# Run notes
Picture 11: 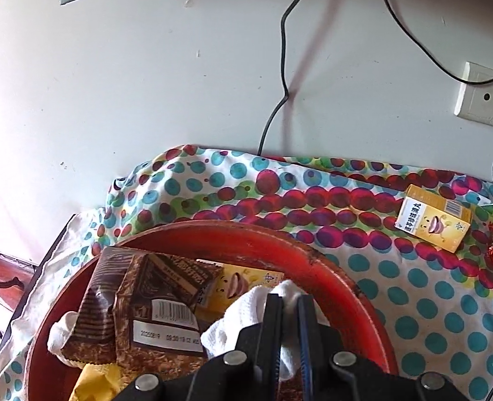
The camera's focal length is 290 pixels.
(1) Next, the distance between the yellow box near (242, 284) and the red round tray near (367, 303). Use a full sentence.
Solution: The distance of the yellow box near (242, 284) from the red round tray near (367, 303) is about 0.110 m.
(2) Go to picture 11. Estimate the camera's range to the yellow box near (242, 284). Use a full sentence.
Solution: The yellow box near (242, 284) has a depth from the camera of 0.247 m.
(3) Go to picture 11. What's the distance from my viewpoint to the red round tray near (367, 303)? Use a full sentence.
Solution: The camera is separated from the red round tray near (367, 303) by 0.207 m.
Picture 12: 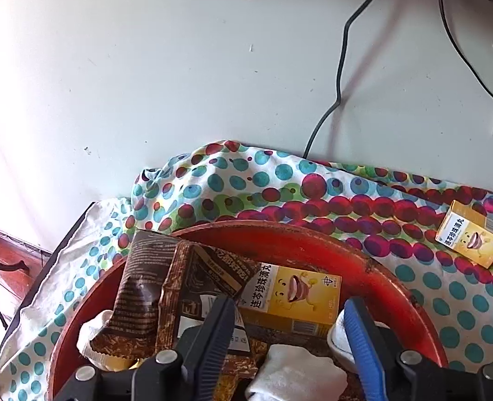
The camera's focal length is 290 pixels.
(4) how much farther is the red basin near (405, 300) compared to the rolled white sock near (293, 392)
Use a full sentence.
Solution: How much farther the red basin near (405, 300) is than the rolled white sock near (293, 392) from the camera: 0.053 m.
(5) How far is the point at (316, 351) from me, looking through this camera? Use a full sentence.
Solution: The picture puts the point at (316, 351) at a depth of 0.211 m.
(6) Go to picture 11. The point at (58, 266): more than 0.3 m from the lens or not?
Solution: yes
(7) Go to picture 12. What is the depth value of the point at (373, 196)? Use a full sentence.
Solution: The estimated depth of the point at (373, 196) from the camera is 0.349 m.
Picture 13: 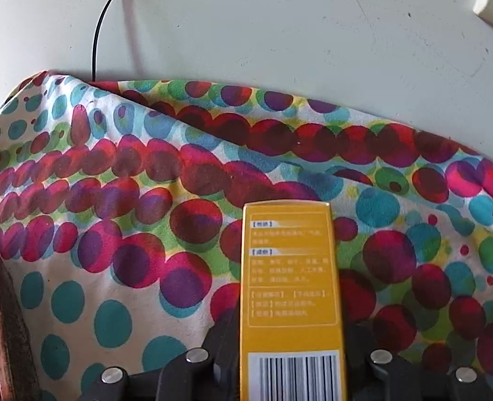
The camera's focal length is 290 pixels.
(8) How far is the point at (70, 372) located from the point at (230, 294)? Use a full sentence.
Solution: The distance of the point at (70, 372) from the point at (230, 294) is about 0.100 m.
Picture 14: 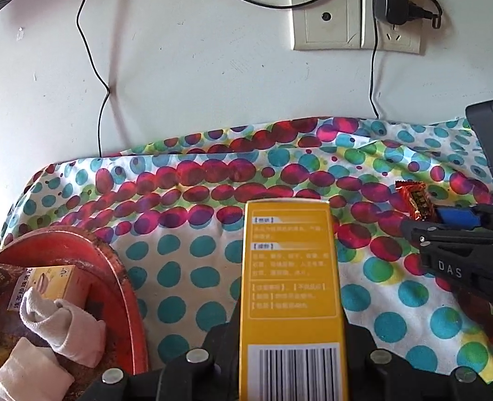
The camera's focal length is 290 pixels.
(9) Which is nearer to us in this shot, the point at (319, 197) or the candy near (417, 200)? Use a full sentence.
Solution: Comparing the point at (319, 197) and the candy near (417, 200), the smaller distance from the camera belongs to the candy near (417, 200).
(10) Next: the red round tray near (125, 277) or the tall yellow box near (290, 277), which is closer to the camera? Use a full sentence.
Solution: Of the red round tray near (125, 277) and the tall yellow box near (290, 277), the camera is closer to the tall yellow box.
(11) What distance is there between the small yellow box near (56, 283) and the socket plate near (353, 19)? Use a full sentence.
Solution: The small yellow box near (56, 283) and the socket plate near (353, 19) sit about 0.412 m from each other.
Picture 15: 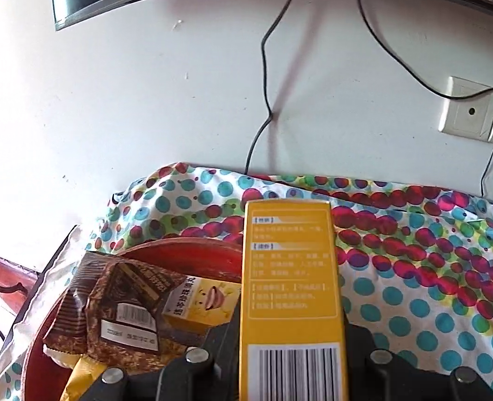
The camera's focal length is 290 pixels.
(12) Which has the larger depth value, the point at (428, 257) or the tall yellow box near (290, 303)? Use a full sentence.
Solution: Measured from the camera, the farther of the point at (428, 257) and the tall yellow box near (290, 303) is the point at (428, 257).
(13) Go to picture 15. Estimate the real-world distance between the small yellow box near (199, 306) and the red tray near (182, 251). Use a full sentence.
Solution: The Euclidean distance from the small yellow box near (199, 306) to the red tray near (182, 251) measures 0.084 m.
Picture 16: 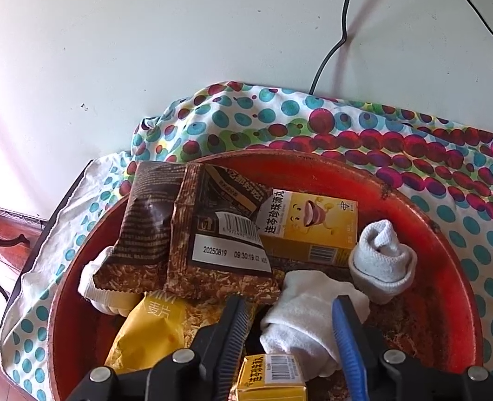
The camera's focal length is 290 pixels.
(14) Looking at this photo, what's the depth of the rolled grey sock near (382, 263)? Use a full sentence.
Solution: From the viewpoint of this photo, the rolled grey sock near (382, 263) is 0.162 m away.
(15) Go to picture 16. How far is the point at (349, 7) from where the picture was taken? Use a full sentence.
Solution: The distance from the camera to the point at (349, 7) is 0.290 m.
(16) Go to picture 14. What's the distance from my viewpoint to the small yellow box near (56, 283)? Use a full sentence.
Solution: The camera depth at the small yellow box near (56, 283) is 0.204 m.
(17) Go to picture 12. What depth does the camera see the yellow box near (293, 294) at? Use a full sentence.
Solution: The distance between the lens and the yellow box near (293, 294) is 0.230 m.
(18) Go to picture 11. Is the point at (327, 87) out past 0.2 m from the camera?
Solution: yes
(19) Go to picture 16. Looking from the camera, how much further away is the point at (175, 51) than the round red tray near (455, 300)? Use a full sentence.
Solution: The offset in depth of the point at (175, 51) relative to the round red tray near (455, 300) is 0.233 m.
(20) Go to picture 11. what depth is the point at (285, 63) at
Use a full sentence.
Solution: From the lens, the point at (285, 63) is about 0.344 m away.
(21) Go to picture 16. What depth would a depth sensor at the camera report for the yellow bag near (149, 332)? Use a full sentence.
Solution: In camera coordinates, the yellow bag near (149, 332) has a depth of 0.163 m.
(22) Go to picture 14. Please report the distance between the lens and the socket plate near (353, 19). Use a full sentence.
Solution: The depth of the socket plate near (353, 19) is 0.274 m.
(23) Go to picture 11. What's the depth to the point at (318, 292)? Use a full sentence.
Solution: The distance from the camera to the point at (318, 292) comes out to 0.257 m.
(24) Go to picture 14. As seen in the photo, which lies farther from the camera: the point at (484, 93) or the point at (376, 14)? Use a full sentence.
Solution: When the point at (484, 93) and the point at (376, 14) are compared by camera distance, the farther is the point at (484, 93).
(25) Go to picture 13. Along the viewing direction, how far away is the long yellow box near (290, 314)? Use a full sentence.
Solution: The z-distance from the camera to the long yellow box near (290, 314) is 0.076 m.
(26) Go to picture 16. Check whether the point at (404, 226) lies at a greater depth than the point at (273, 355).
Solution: yes
